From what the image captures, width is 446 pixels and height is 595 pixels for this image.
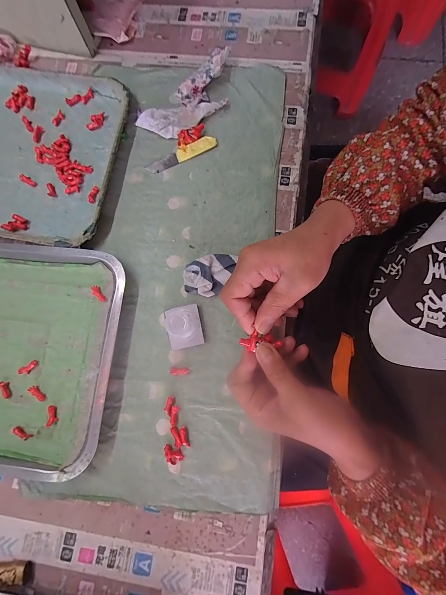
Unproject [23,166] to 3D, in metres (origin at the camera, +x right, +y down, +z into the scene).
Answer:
(-0.286, -0.187, 0.365)

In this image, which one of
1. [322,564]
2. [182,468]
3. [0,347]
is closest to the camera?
[182,468]

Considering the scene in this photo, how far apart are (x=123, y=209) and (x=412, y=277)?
0.360 m

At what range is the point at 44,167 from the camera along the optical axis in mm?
366

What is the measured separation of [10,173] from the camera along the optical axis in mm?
364

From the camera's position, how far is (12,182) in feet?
1.190

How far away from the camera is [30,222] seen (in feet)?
1.155

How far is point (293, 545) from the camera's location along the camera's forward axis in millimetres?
915

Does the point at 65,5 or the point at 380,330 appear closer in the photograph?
the point at 380,330

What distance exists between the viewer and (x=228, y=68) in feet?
1.267

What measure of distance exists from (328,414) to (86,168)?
0.423 meters

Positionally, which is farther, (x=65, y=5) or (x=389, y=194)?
(x=65, y=5)

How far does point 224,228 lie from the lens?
343mm

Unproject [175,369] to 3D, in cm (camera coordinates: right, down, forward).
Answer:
(-5.8, 8.6, 30.8)

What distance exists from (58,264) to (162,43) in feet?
1.256

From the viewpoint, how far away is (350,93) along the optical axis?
1087 mm

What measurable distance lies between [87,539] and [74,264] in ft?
1.043

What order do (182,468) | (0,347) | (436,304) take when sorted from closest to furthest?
(436,304) → (182,468) → (0,347)

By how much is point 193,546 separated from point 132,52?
2.216 ft

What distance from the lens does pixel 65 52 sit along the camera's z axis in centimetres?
40.0

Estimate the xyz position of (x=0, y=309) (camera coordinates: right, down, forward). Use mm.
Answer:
(-289, 16, 333)

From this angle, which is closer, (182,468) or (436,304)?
(436,304)

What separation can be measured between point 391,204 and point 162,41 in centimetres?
43.4
